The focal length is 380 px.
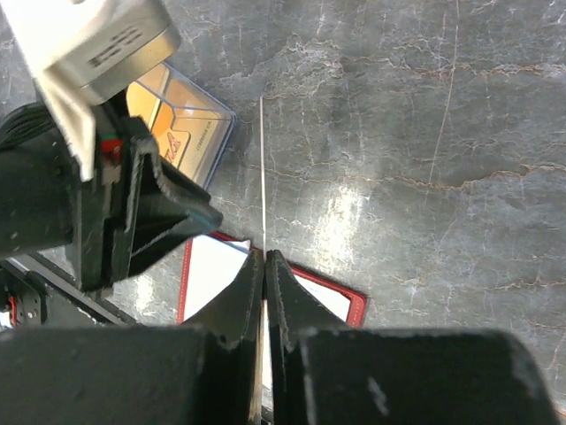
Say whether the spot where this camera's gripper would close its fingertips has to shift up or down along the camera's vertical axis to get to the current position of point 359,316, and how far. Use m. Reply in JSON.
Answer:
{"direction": "down", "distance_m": 0.050}

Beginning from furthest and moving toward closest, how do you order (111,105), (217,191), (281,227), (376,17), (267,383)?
(217,191)
(281,227)
(376,17)
(111,105)
(267,383)

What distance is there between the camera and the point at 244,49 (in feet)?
0.88

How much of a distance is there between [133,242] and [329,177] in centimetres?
12.6

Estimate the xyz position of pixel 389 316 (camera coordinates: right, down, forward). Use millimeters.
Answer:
(67, 66, 244)

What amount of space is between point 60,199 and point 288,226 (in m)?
0.15

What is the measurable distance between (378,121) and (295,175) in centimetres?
6.5

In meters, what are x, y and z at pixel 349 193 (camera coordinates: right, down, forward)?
(0.042, -0.012, 0.244)

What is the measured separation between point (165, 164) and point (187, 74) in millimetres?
110

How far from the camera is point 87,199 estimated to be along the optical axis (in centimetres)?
15.3

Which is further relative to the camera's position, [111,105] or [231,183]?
[231,183]

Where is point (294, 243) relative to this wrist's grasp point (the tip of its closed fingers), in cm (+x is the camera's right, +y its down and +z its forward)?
(1.4, 0.4, 12.3)

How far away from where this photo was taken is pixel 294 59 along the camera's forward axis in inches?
9.80

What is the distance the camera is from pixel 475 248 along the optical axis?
0.695ft

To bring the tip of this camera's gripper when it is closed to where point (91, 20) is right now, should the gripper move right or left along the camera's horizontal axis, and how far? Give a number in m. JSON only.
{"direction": "left", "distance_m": 0.054}

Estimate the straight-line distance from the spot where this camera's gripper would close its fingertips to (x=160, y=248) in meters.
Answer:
0.11

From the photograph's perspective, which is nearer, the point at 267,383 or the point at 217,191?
the point at 267,383

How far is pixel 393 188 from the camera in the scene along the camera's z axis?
0.753 ft

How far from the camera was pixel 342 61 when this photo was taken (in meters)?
0.23

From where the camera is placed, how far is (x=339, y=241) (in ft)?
0.83

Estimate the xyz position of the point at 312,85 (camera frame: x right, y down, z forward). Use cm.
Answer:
(1.9, -8.1, 24.6)

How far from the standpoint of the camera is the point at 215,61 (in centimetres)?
28.3

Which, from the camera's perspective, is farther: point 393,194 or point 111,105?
point 393,194

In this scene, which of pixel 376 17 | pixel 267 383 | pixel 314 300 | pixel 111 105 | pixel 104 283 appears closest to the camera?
pixel 267 383

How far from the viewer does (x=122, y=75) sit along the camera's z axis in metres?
0.14

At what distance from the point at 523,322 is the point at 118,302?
0.36m
